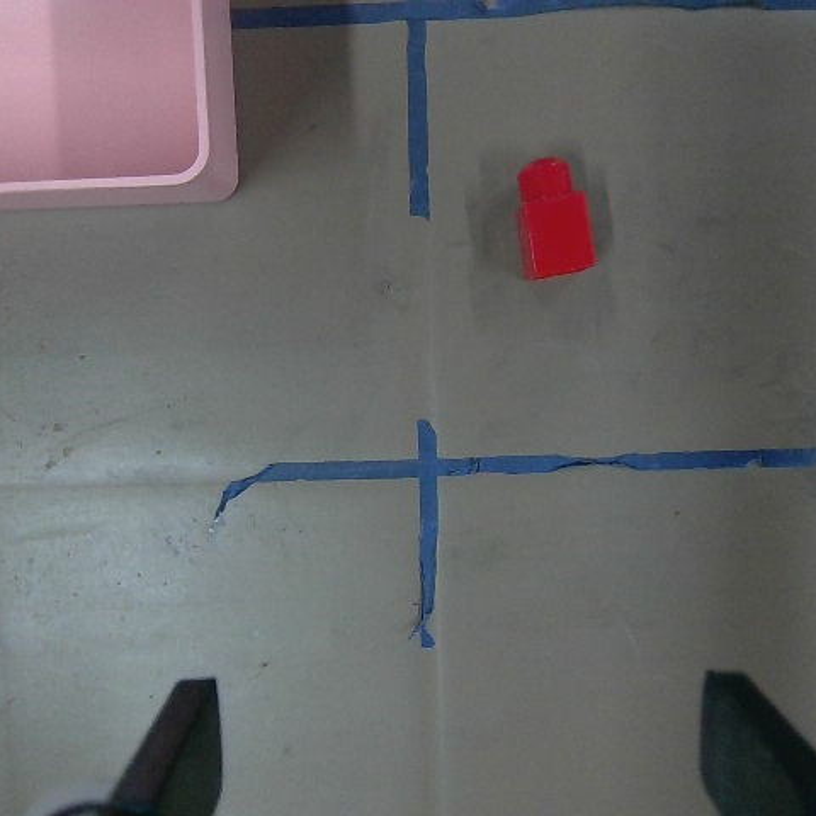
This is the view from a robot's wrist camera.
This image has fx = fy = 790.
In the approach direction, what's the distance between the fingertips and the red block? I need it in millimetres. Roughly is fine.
240 mm

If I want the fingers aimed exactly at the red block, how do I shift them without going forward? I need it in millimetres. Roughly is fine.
64 mm right; 131 mm up

